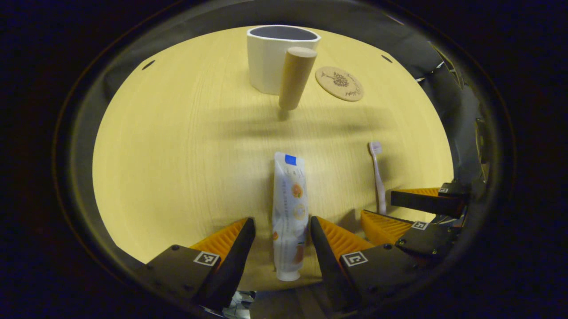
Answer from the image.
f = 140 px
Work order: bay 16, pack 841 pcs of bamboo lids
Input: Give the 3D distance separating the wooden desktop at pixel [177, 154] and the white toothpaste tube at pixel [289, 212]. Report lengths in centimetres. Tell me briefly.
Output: Somewhere around 14.9 centimetres.
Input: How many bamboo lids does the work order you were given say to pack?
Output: The work order says to pack 841 pcs.
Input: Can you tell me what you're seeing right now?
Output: I see a pale wooden table with a white tube between my gripper's fingers, a toothbrush near another gripper on the right, and a white cup, a wooden handle-like piece and a round wooden disc further back.
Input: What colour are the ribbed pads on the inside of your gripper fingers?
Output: The ribbed pads are orange.
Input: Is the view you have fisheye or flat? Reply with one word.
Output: Fisheye
